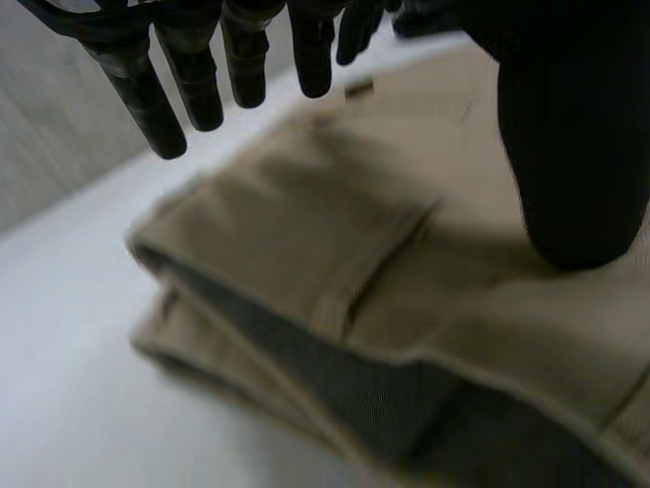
As far as I can tell, the point at (56, 337) is 24.8 centimeters from the camera.
The depth gap between the point at (70, 245) and the farther point at (27, 172) is 14.6 centimeters.
The picture puts the point at (91, 272) at a depth of 30.8 centimeters.
The point at (399, 47) lies at roughly 54.2 centimeters from the camera.
The camera's distance to the point at (193, 459) comes out to 15.3 centimeters.
The point at (132, 200) appears at a camera distance of 42.0 centimeters.
